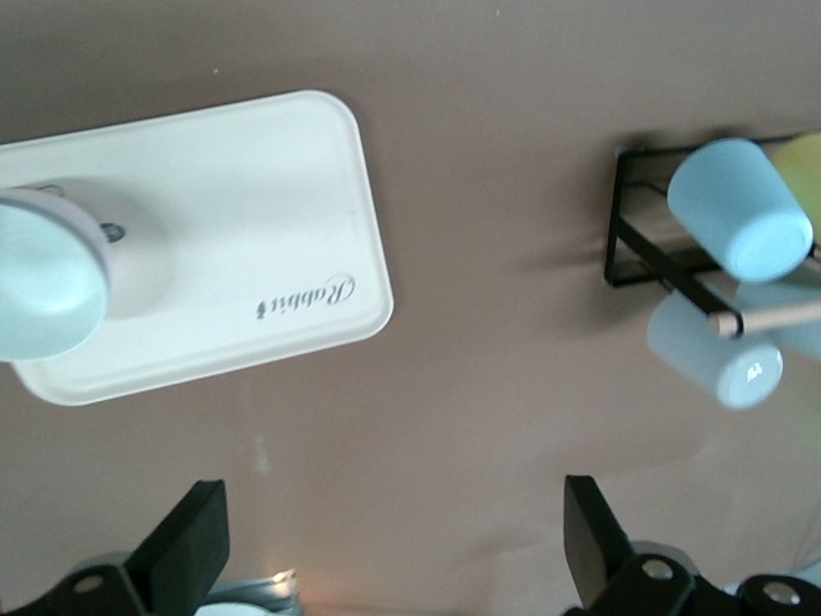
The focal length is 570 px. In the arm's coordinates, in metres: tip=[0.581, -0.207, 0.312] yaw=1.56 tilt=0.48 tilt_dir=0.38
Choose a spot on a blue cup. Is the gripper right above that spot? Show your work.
Blue cup: at (740, 206)
Going straight down, the gripper lands at: (336, 148)
Offset right in the picture ≈ 0.252 m
Offset up in the picture ≈ -0.017 m
Picture right, in the arm's axes = (cos(yaw), sin(yaw)) = (cos(1.56), sin(1.56)) = (0.011, 1.000)
Picture up, in the arm's axes = (-sin(yaw), cos(yaw)) = (-1.000, 0.011)
Move = offset right × picture right + offset up × picture up = 0.252 × (0.011, 1.000) + (-0.017) × (-1.000, 0.011) = (0.020, 0.252) m
New position = tip + move = (0.581, -0.207) + (0.020, 0.252) = (0.601, 0.045) m
Distance to move = √(0.020² + 0.252²) = 0.253 m
Lined up (within 0.02 m)? 0.253 ≥ 0.02, so no
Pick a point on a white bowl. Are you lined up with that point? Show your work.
White bowl: at (25, 274)
Going straight down, the gripper lands at: (336, 148)
Offset right in the picture ≈ -0.235 m
Offset up in the picture ≈ -0.068 m
Picture right, in the arm's axes = (cos(yaw), sin(yaw)) = (cos(1.56), sin(1.56)) = (0.011, 1.000)
Picture up, in the arm's axes = (-sin(yaw), cos(yaw)) = (-1.000, 0.011)
Move = offset right × picture right + offset up × picture up = -0.235 × (0.011, 1.000) + (-0.068) × (-1.000, 0.011) = (0.065, -0.236) m
New position = tip + move = (0.581, -0.207) + (0.065, -0.236) = (0.646, -0.443) m
Distance to move = √(0.065² + (-0.236)²) = 0.245 m
Lined up (within 0.02 m)? 0.245 ≥ 0.02, so no
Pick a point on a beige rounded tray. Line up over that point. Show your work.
Beige rounded tray: at (253, 237)
Going straight down, the gripper lands at: (336, 148)
Offset right in the picture ≈ -0.072 m
Offset up in the picture ≈ -0.067 m
Picture right, in the arm's axes = (cos(yaw), sin(yaw)) = (cos(1.56), sin(1.56)) = (0.011, 1.000)
Picture up, in the arm's axes = (-sin(yaw), cos(yaw)) = (-1.000, 0.011)
Move = offset right × picture right + offset up × picture up = -0.072 × (0.011, 1.000) + (-0.067) × (-1.000, 0.011) = (0.066, -0.073) m
New position = tip + move = (0.581, -0.207) + (0.066, -0.073) = (0.647, -0.280) m
Distance to move = √(0.066² + (-0.073)²) = 0.098 m
Lined up before moving (within 0.02 m)? 0.098 ≥ 0.02, so no
